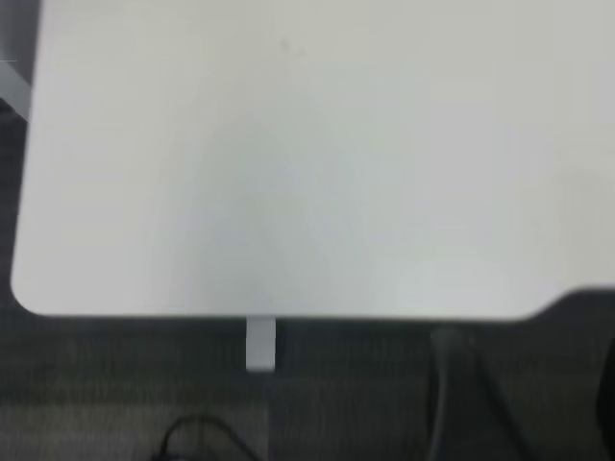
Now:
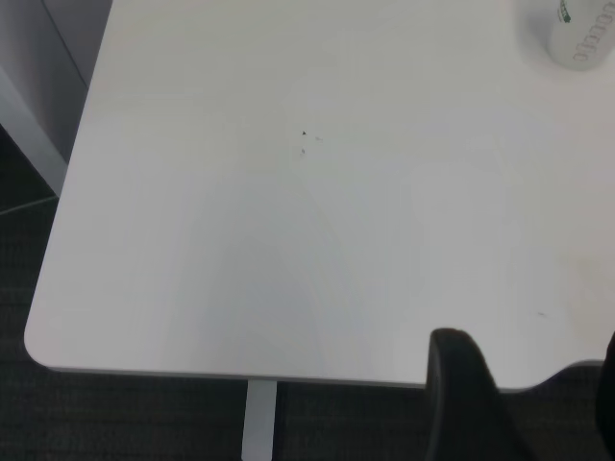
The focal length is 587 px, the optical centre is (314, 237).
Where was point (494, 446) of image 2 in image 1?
on the gripper
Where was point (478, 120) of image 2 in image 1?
[477, 28]
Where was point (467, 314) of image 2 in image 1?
[464, 243]
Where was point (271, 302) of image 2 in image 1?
[263, 239]
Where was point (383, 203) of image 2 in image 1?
[376, 127]
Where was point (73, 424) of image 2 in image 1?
[79, 339]
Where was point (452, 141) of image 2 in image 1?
[448, 54]
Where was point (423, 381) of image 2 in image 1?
[420, 315]
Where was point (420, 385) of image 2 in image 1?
[417, 318]
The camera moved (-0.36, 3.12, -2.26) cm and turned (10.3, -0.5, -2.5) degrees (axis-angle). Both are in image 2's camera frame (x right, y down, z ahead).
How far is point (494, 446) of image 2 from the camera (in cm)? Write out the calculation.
Match in image 1: it moves with the camera, so can't triangulate
Depth by eye ≈ 8.2 cm
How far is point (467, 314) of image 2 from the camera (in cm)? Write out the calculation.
Match in image 1: (464, 243)
Lens distortion: small
With the camera's turn undone = (464, 243) rotated by (-10.3, 0.5, 2.5) degrees = (470, 357)
Disparity in y = 357 - 314 = 43 px
Pixels from centre = 357 - 237 = 120 px
Depth = (focal length × move down - pixels from centre × move ahead) / disparity = (587 × 3.12 - 120 × (-2.26)) / 43 = (1831.44 - (-271.2)) / 43 = 2102.64 / 43 = 48.9 cm
